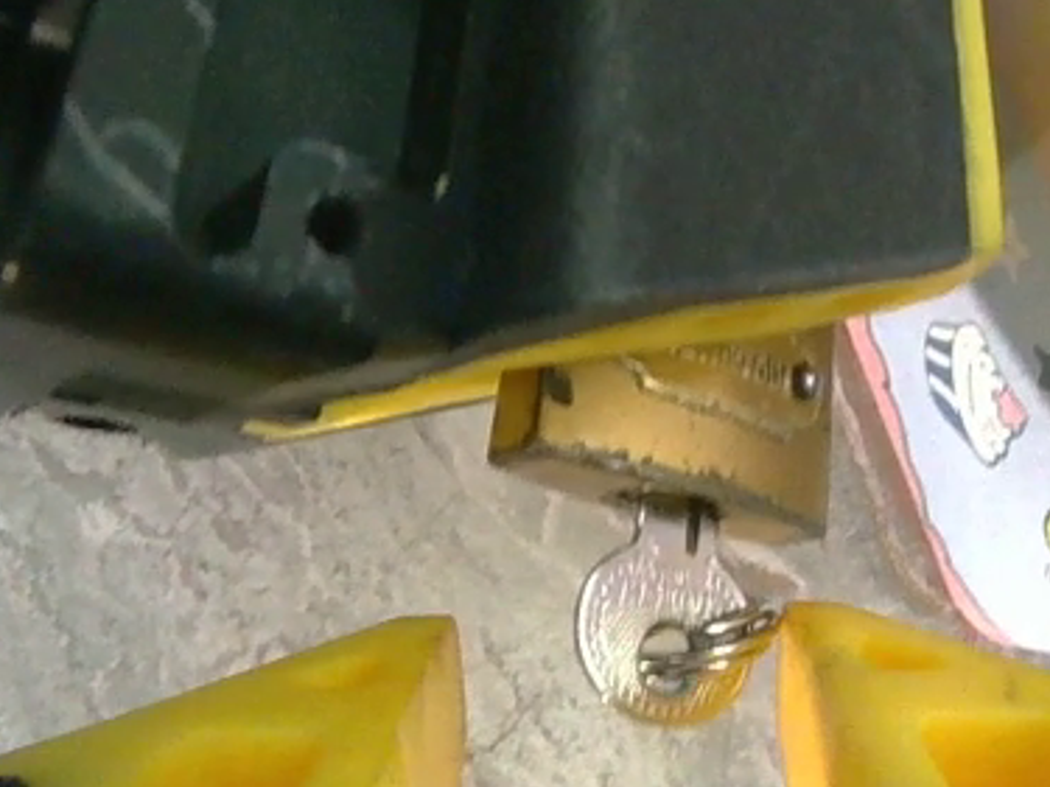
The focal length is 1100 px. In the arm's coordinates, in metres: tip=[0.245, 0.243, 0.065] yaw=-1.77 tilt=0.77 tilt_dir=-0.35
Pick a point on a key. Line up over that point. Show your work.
Key: at (673, 628)
Spot straight below the gripper: (623, 664)
Offset right in the image ≈ 0.003 m
Offset up in the image ≈ 0.003 m
Image right, in the arm's axes = (cos(yaw), sin(yaw)) = (cos(-1.77), sin(-1.77)) = (-0.198, -0.980)
Image up, in the arm's axes = (-sin(yaw), cos(yaw)) = (0.980, -0.198)
Move = offset right · image right + offset up · image up = 0.003 · (-0.198, -0.980) + 0.003 · (0.980, -0.198) = (0.002, -0.004) m
Target = tip + move = (0.245, 0.243) + (0.002, -0.004) = (0.247, 0.239) m
Length of the move = √(0.002² + (-0.004)²) = 0.004 m
Lined up already (within 0.02 m)? 0.004 < 0.02, so yes
